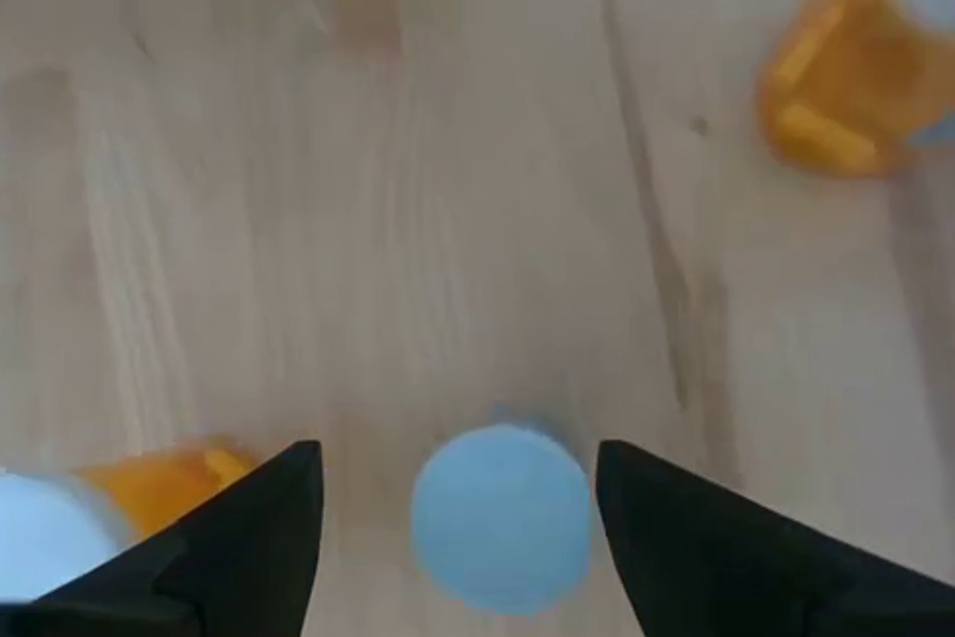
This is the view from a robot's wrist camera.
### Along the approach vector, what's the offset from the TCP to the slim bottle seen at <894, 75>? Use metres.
Around 0.043m forward.

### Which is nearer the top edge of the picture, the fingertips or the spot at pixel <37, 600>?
The fingertips are closer to the top edge than the spot at pixel <37, 600>.

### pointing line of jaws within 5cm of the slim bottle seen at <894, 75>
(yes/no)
no

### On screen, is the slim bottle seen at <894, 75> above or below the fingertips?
In the picture, the slim bottle seen at <894, 75> is above the fingertips.

